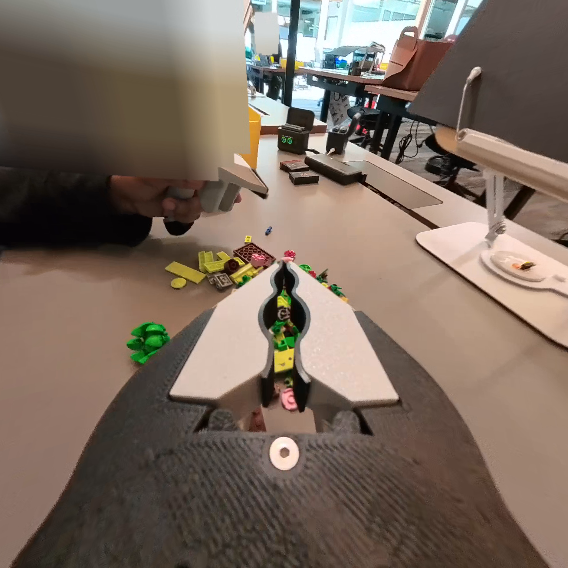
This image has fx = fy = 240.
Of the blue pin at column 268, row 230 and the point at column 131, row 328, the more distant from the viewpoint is the blue pin at column 268, row 230.
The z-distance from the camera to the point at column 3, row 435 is 16.2 centimeters.
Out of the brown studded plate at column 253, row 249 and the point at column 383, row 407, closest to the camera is the point at column 383, row 407.
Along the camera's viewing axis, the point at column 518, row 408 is 19.7 centimeters out.
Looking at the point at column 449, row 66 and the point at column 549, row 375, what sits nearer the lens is the point at column 549, row 375.
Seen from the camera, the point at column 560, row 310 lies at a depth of 27.8 centimeters.
